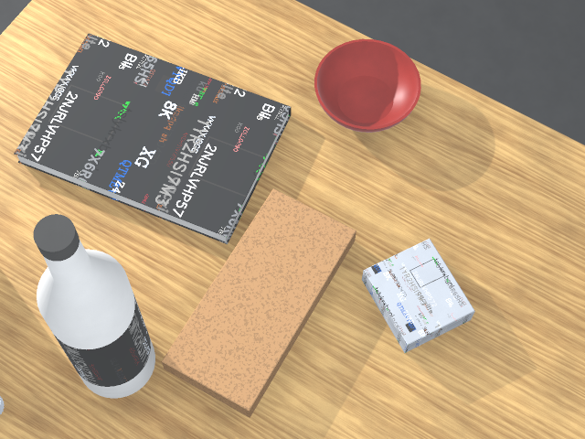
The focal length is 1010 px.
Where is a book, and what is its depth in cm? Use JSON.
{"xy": [155, 137], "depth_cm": 108.9}
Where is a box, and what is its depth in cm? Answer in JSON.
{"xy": [260, 302], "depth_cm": 100.1}
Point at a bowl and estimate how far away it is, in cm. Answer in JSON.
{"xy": [367, 85], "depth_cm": 113.8}
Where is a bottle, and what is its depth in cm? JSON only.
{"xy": [92, 312], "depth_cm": 80.5}
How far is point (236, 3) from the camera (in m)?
1.19
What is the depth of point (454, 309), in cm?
99.8
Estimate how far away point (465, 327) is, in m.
1.02
